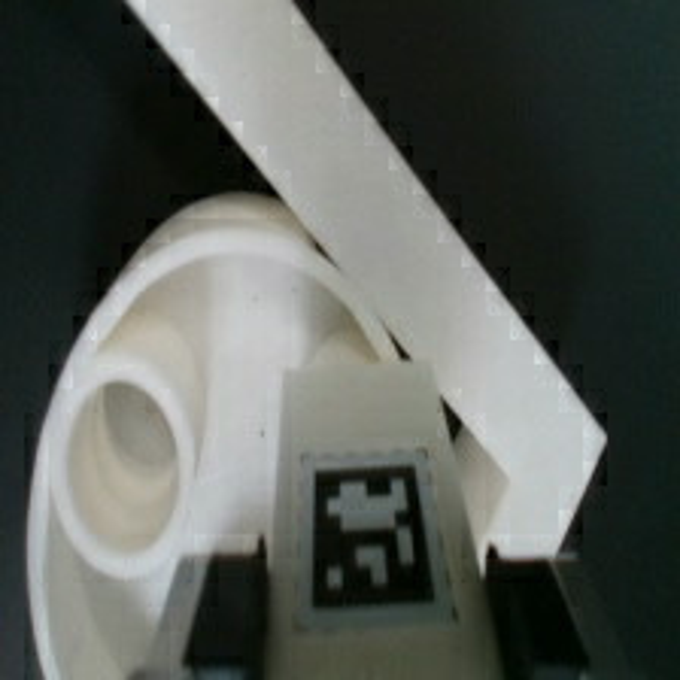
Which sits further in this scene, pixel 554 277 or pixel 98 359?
pixel 554 277

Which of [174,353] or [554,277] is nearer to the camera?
[174,353]

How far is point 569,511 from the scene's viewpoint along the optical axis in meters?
0.13

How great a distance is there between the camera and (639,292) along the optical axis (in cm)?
15.7

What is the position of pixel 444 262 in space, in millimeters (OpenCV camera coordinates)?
(25, -10, 118)

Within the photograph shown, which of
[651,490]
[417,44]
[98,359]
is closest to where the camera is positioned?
[98,359]

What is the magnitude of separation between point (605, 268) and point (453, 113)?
0.06 m

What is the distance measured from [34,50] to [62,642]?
0.286 ft

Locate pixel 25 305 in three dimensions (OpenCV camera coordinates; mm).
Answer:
(-90, -5, 136)

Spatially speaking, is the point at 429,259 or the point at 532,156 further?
the point at 532,156

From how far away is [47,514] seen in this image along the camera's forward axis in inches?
4.57

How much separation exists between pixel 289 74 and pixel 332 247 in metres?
0.02

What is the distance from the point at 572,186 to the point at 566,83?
18 mm

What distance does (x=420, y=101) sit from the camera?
139 millimetres

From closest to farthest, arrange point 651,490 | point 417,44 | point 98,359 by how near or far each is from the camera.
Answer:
1. point 98,359
2. point 417,44
3. point 651,490

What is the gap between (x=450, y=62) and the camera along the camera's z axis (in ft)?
0.45

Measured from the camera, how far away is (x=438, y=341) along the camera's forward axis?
12.1 cm

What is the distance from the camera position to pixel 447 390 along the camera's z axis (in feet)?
0.41

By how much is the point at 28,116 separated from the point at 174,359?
54 mm

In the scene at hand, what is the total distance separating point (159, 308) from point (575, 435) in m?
0.11

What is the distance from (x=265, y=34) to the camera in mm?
104

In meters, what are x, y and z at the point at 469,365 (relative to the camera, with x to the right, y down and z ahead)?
(0.032, 0.005, 0.123)

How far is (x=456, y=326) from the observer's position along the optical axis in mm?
121
